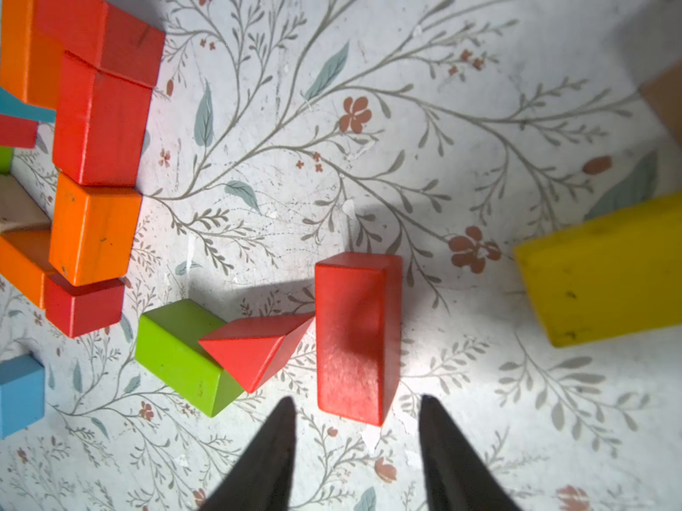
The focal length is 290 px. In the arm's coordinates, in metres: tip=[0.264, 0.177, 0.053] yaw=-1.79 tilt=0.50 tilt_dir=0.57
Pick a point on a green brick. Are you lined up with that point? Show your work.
Green brick: at (178, 354)
Going straight down, the gripper lands at: (378, 387)
Offset right in the image: about -0.110 m
Offset up in the image: about -0.006 m (measured parallel to the ground, though from here the point appears above the landing spot)
Image right, in the arm's axes = (cos(yaw), sin(yaw)) = (cos(-1.79), sin(-1.79)) = (-0.217, -0.976)
Image up, in the arm's axes = (-sin(yaw), cos(yaw)) = (0.976, -0.217)
Move = offset right * image right + offset up * image up = -0.110 * (-0.217, -0.976) + (-0.006) * (0.976, -0.217) = (0.018, 0.109) m
Target = tip + move = (0.264, 0.177) + (0.018, 0.109) = (0.282, 0.286) m
Length of the move = sqrt(0.018^2 + 0.109^2) = 0.110 m
Lined up (within 0.02 m)? 0.110 >= 0.02, so no
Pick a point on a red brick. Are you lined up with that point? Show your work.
Red brick: at (355, 336)
Going straight down, the gripper lands at: (378, 387)
Offset right in the image: about -0.010 m
Offset up in the image: about 0.018 m
Image right, in the arm's axes = (cos(yaw), sin(yaw)) = (cos(-1.79), sin(-1.79)) = (-0.217, -0.976)
Image up, in the arm's axes = (-sin(yaw), cos(yaw)) = (0.976, -0.217)
Move = offset right * image right + offset up * image up = -0.010 * (-0.217, -0.976) + 0.018 * (0.976, -0.217) = (0.020, 0.006) m
Target = tip + move = (0.264, 0.177) + (0.020, 0.006) = (0.284, 0.183) m
Length of the move = sqrt(0.020^2 + 0.006^2) = 0.021 m
Lined up (within 0.02 m)? 0.021 >= 0.02, so no
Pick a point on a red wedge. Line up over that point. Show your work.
Red wedge: at (252, 350)
Going straight down, the gripper lands at: (378, 387)
Offset right in the image: about -0.062 m
Offset up in the image: about 0.004 m
Image right, in the arm's axes = (cos(yaw), sin(yaw)) = (cos(-1.79), sin(-1.79)) = (-0.217, -0.976)
Image up, in the arm's axes = (-sin(yaw), cos(yaw)) = (0.976, -0.217)
Move = offset right * image right + offset up * image up = -0.062 * (-0.217, -0.976) + 0.004 * (0.976, -0.217) = (0.017, 0.060) m
Target = tip + move = (0.264, 0.177) + (0.017, 0.060) = (0.281, 0.237) m
Length of the move = sqrt(0.017^2 + 0.060^2) = 0.062 m
Already lined up (within 0.02 m)? 0.062 >= 0.02, so no
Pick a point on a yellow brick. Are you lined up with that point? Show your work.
Yellow brick: at (647, 256)
Going straight down, the gripper lands at: (378, 387)
Offset right in the image: about 0.077 m
Offset up in the image: about 0.051 m
Image right, in the arm's axes = (cos(yaw), sin(yaw)) = (cos(-1.79), sin(-1.79)) = (-0.217, -0.976)
Image up, in the arm's axes = (-sin(yaw), cos(yaw)) = (0.976, -0.217)
Move = offset right * image right + offset up * image up = 0.077 * (-0.217, -0.976) + 0.051 * (0.976, -0.217) = (0.033, -0.086) m
Target = tip + move = (0.264, 0.177) + (0.033, -0.086) = (0.297, 0.091) m
Length of the move = sqrt(0.033^2 + (-0.086)^2) = 0.092 m
Lined up (within 0.02 m)? 0.092 >= 0.02, so no
